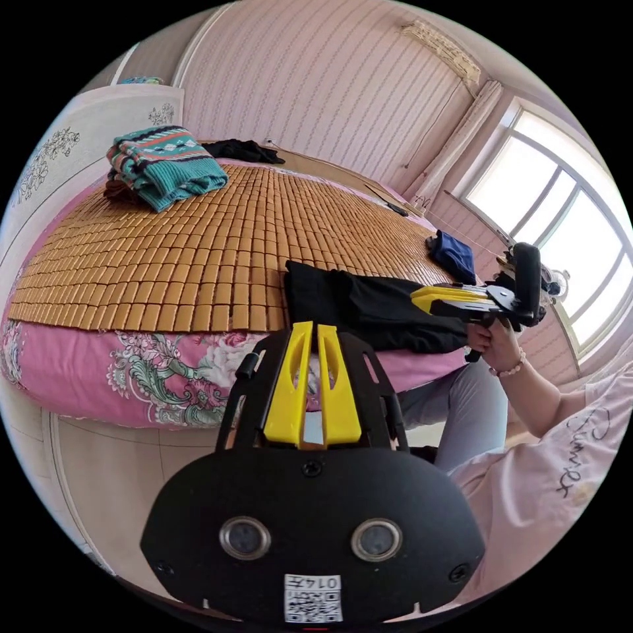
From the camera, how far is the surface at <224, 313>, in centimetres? approx. 27.2 centimetres
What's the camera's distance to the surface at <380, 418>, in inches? approx. 2.6 inches
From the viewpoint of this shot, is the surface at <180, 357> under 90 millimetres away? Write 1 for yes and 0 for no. 0
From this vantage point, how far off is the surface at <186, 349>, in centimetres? approx. 22.8 centimetres
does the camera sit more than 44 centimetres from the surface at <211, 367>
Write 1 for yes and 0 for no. 0
